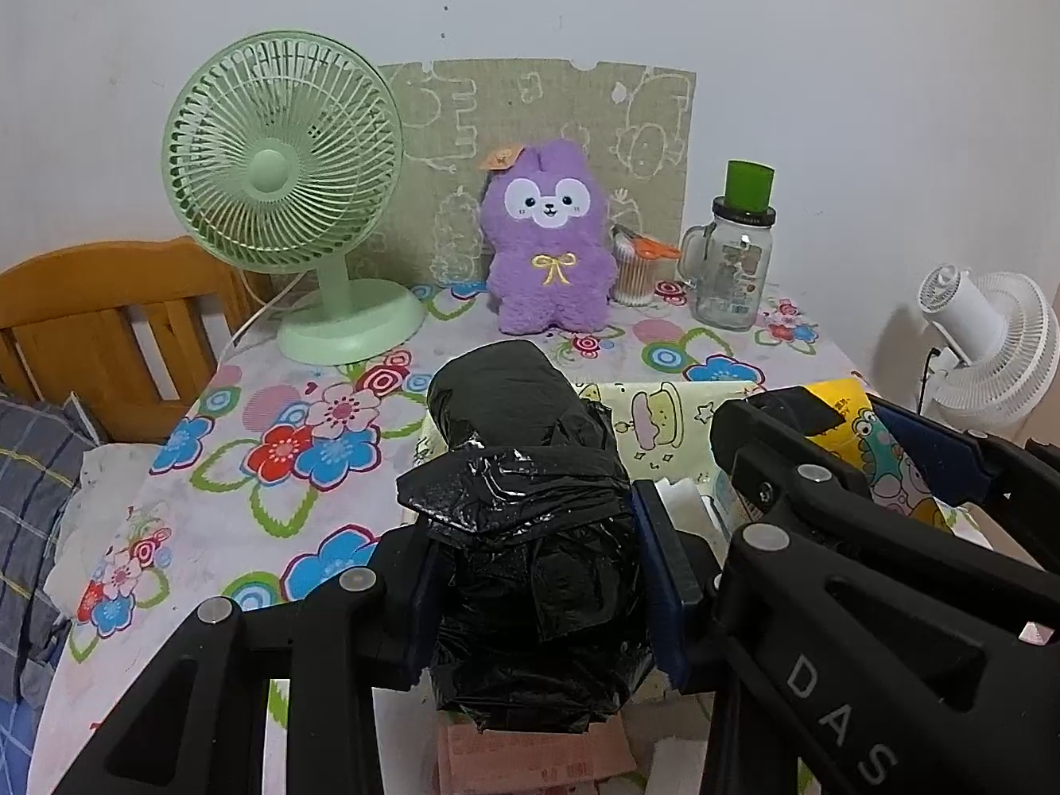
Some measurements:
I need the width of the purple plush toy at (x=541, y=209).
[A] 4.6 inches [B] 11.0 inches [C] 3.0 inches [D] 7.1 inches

[A]

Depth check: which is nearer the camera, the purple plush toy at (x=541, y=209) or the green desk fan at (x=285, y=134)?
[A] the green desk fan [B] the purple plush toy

[A]

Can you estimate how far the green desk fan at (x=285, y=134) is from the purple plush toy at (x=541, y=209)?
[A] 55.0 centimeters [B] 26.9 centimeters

[B]

